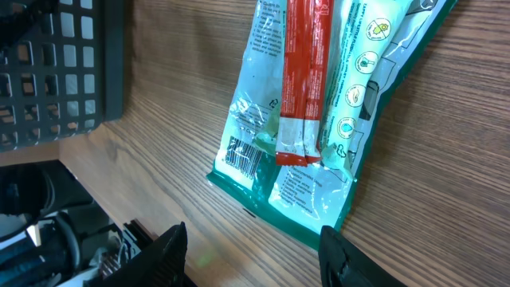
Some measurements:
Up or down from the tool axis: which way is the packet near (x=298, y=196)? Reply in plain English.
In the end effector's frame, the vertical direction toward the packet near (x=298, y=196) is down.

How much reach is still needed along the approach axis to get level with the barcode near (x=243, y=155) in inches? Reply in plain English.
The axial distance from the jaws to the barcode near (x=243, y=155) is 5.6 inches.

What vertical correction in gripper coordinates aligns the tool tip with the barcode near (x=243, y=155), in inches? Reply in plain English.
The up/down offset of the barcode near (x=243, y=155) from the tool axis, in gripper coordinates, is 1.5 inches down.

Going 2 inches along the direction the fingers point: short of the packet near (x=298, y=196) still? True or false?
True

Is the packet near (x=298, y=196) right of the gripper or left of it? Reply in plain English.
With the gripper as reference, the packet near (x=298, y=196) sits to the right.

